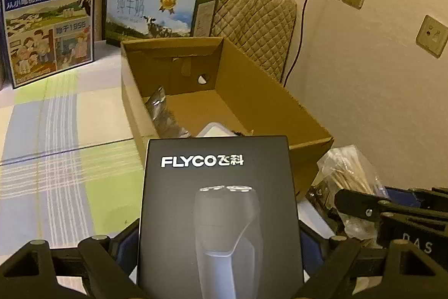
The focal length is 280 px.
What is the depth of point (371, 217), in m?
0.172
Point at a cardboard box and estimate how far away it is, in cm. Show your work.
Pixel: (220, 236)
Opposite edges: (141, 215), (297, 224)
Span in pixels = sqrt((297 - 141)^2 + (224 - 215)^2) = 156 px
True span: about 7.4 cm
Distance = focal length * true span / span in pixels = 280 * 7.4 / 156 = 13.3 cm
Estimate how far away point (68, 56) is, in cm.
58.0
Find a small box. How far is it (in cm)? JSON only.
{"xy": [146, 5], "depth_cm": 62.0}
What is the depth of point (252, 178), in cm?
13.9
